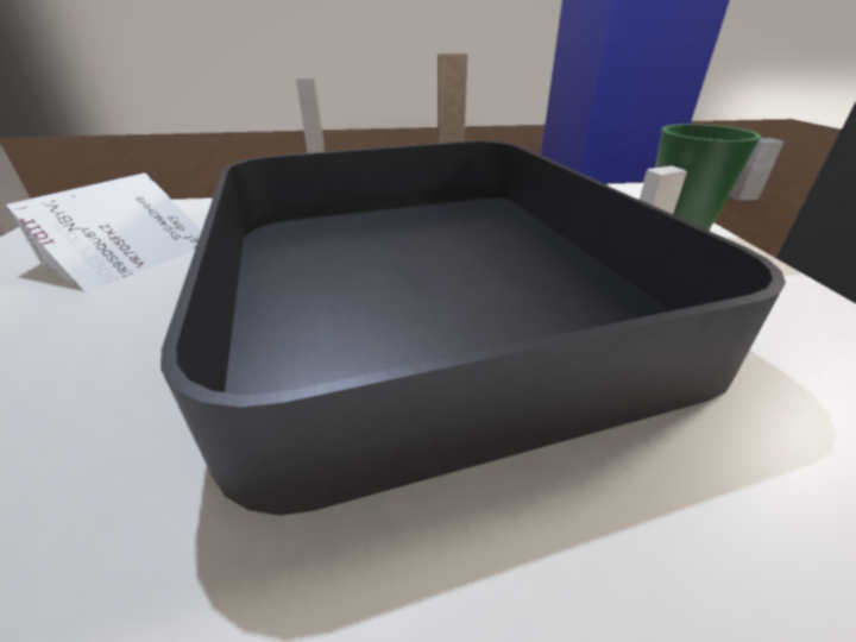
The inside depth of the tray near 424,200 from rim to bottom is 2.1 in.
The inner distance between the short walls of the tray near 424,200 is 12.4 in.
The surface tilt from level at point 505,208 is 0°.
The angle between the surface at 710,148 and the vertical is 7°.
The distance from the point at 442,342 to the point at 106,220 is 11.6 in.
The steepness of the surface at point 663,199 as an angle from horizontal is 90°.
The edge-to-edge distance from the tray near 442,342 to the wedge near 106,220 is 0.8 in.
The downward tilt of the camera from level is 34°.
